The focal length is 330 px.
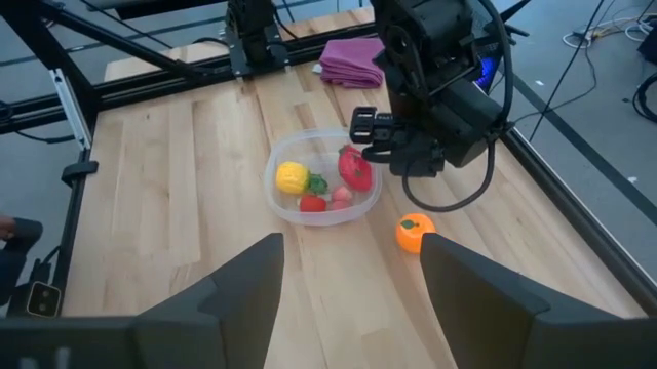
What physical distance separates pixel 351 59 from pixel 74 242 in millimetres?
591

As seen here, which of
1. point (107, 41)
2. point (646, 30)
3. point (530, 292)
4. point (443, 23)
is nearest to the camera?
point (530, 292)

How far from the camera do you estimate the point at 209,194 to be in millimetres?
554

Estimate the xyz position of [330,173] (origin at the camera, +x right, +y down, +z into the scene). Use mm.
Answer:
(7, -21, 559)

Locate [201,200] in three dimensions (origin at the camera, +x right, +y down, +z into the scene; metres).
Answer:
(-0.204, 0.023, 0.548)

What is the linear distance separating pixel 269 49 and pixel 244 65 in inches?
2.53

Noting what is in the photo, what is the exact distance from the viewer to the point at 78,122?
2.074ft

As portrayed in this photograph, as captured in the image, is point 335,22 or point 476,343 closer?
point 476,343

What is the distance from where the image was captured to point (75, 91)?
65.1 cm

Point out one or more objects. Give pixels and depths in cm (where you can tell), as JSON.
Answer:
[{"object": "purple cloth", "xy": [354, 59], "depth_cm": 68.3}, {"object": "orange fruit", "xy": [416, 233]}, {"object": "clear round tupperware", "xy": [323, 185]}]

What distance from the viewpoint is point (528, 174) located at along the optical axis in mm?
534

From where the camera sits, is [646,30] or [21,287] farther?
[646,30]

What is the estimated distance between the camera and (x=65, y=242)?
51.7cm

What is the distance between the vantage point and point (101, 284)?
1.554 ft

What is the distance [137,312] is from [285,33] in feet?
2.220

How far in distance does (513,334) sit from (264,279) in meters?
0.054

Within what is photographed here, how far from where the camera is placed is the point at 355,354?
1.321 ft

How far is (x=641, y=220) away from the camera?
4.464ft
